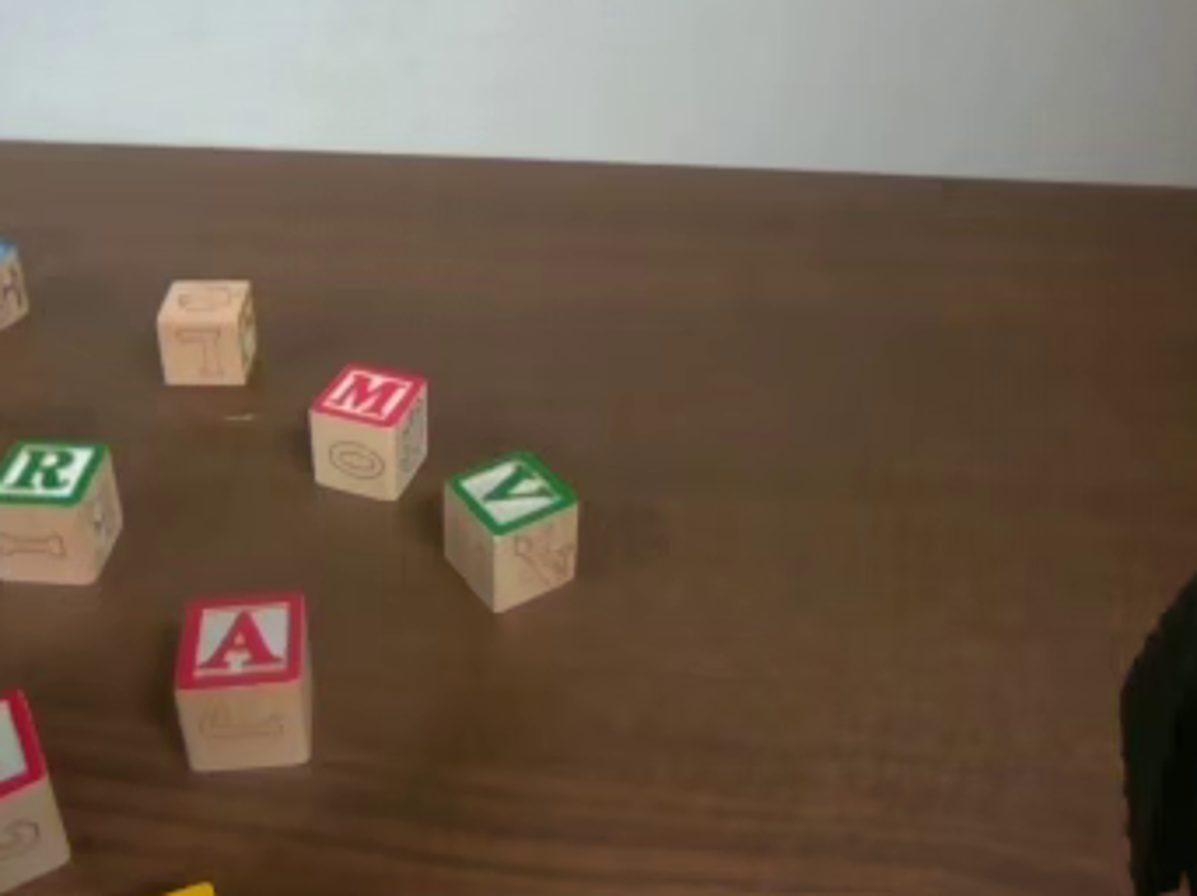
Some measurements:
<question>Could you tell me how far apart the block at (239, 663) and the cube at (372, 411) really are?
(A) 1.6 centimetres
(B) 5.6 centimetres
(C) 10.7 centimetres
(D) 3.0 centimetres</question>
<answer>C</answer>
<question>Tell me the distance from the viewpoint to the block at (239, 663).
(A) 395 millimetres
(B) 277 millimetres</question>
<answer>B</answer>
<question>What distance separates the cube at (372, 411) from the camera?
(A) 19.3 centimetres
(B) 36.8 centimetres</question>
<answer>B</answer>
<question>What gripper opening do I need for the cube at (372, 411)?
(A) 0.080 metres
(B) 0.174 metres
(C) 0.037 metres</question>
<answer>C</answer>
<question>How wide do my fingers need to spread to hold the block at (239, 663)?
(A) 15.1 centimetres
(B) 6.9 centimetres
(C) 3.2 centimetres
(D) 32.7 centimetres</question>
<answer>C</answer>
